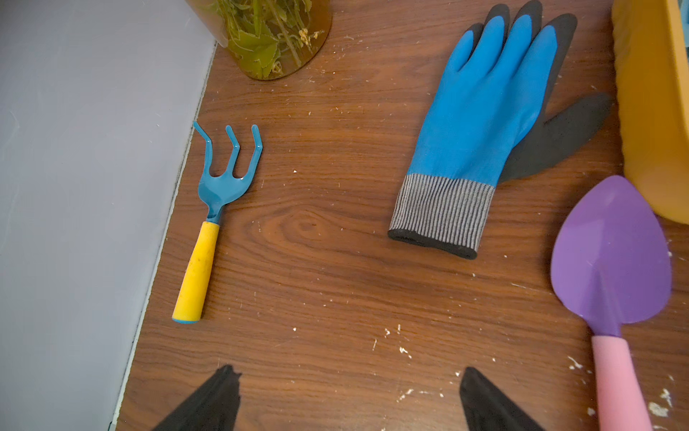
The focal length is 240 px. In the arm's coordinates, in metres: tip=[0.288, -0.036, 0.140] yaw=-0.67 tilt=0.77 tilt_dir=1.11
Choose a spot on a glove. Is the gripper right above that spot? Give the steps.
Glove: at (484, 111)
Going straight down, the gripper lands at: (373, 334)
Offset right in the picture: about 0.111 m
Offset up in the picture: about 0.184 m
Picture right, in the arm's axes = (cos(yaw), sin(yaw)) = (cos(-0.67), sin(-0.67)) = (0.784, -0.621)
Picture up, in the arm's axes = (-sin(yaw), cos(yaw)) = (0.621, 0.784)
Move = offset right * picture right + offset up * picture up = 0.111 * (0.784, -0.621) + 0.184 * (0.621, 0.784) = (0.201, 0.075) m
New position = tip + move = (0.288, -0.036) + (0.201, 0.075) = (0.489, 0.039) m
Length of the move = sqrt(0.201^2 + 0.075^2) = 0.215 m
Lined up (within 0.02 m)? 0.215 >= 0.02, so no
